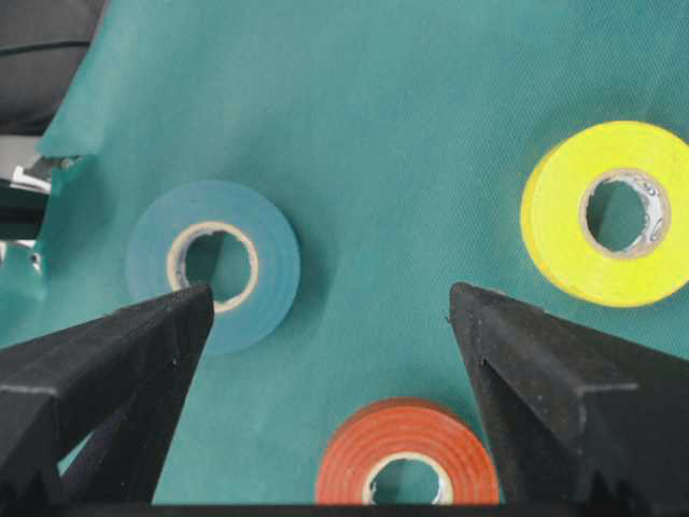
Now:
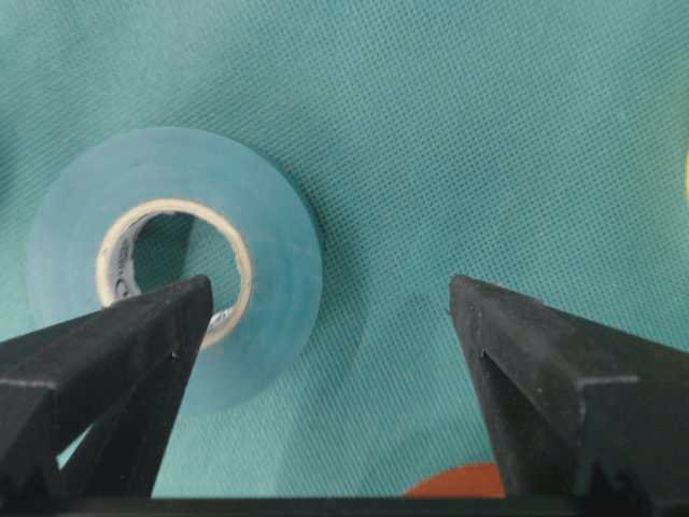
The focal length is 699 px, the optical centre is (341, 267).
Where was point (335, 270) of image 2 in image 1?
[308, 271]
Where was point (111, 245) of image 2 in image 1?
[176, 249]
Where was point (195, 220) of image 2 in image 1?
[226, 235]
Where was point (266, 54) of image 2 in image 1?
[271, 141]
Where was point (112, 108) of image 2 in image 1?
[178, 170]
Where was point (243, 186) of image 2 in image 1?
[255, 216]
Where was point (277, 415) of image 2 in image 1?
[270, 362]
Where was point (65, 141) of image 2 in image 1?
[148, 189]
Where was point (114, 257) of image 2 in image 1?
[176, 257]
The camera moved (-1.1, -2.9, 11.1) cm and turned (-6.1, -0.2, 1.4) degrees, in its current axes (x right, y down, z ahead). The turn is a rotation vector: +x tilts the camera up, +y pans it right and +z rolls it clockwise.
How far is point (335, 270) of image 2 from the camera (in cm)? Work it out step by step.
Match in image 1: (308, 271)
Lens distortion: small
Without the rotation = (308, 271) rotated by (6.1, 0.2, -1.4) degrees = (309, 197)
Shift in y = 197 − 270 = -73 px
Pixels from centre = 197 − 267 = -70 px
Depth = (focal length × move down − pixels from centre × move ahead) / shift = (699 × (-2.9) − (-70) × 11.1) / (-73) = (-2027.1 − (-777)) / (-73) = -1250.1 / (-73) = 17.1 cm
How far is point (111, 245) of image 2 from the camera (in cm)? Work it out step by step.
Match in image 1: (176, 249)
Lens distortion: small
Without the rotation = (176, 249) rotated by (6.1, 0.2, -1.4) degrees = (176, 178)
Shift in y = 178 − 245 = -67 px
Pixels from centre = 178 − 267 = -89 px
Depth = (focal length × move down − pixels from centre × move ahead) / shift = (699 × (-2.9) − (-89) × 11.1) / (-67) = (-2027.1 − (-987.9)) / (-67) = -1039.2 / (-67) = 15.5 cm
